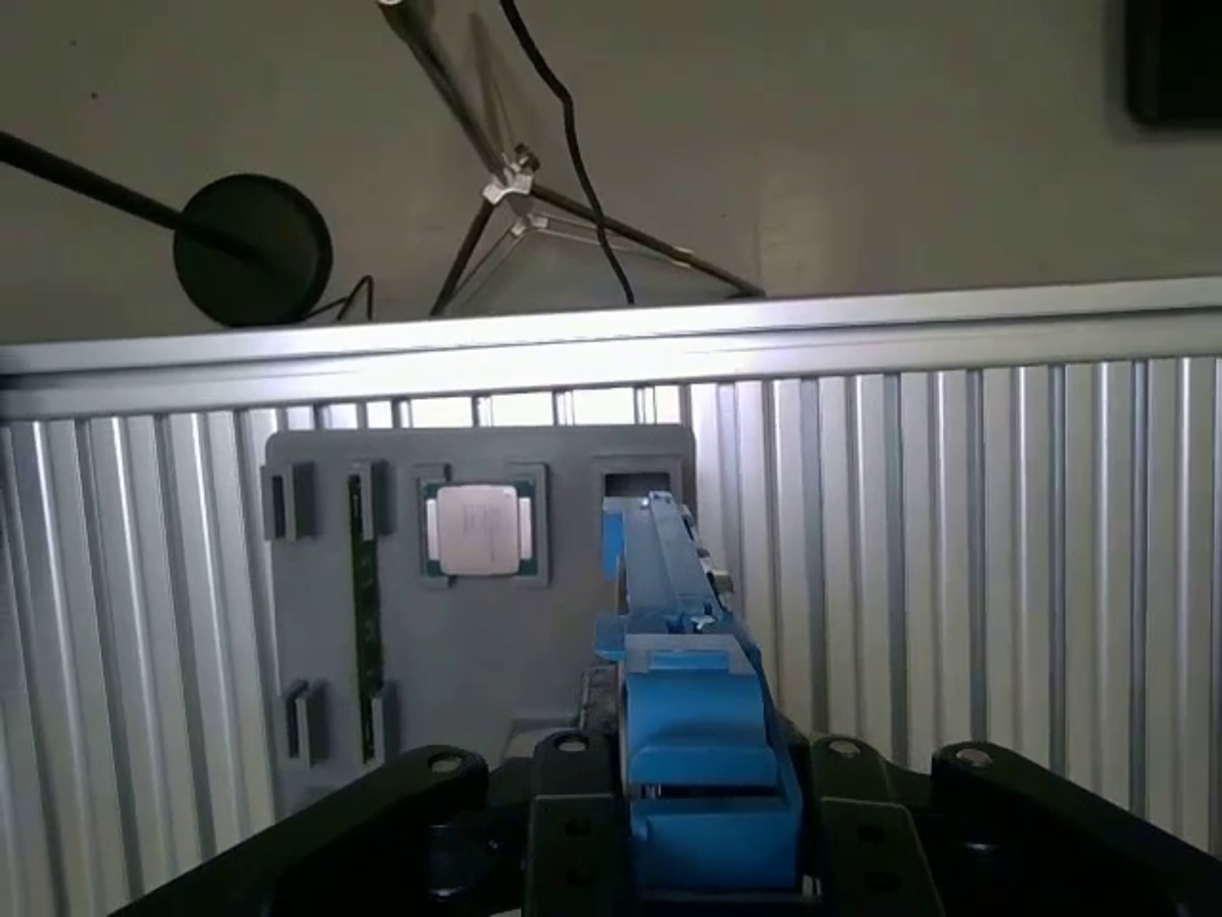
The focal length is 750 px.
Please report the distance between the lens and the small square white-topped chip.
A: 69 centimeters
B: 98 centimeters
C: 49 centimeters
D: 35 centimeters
D
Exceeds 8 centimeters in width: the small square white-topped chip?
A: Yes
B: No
B
